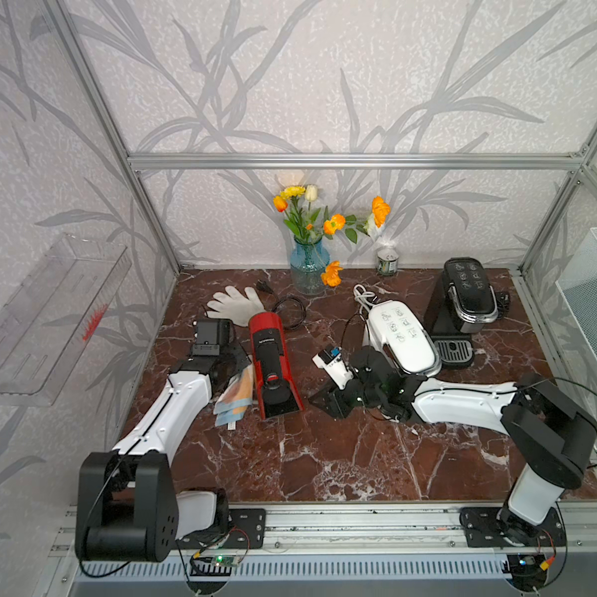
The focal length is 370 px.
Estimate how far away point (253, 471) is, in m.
0.827
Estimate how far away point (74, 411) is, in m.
0.803
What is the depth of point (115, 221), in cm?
95.1
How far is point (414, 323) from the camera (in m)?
0.804
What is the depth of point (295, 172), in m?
1.011
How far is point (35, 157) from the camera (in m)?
0.697
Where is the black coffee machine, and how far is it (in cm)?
(459, 302), 84.4 cm
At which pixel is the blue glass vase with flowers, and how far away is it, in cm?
(311, 270), 107.8 cm
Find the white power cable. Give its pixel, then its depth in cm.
(362, 295), 111.2 cm
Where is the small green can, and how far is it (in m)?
(387, 260), 1.180 m
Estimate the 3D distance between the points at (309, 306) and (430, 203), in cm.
47.8
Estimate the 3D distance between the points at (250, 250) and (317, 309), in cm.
31.1
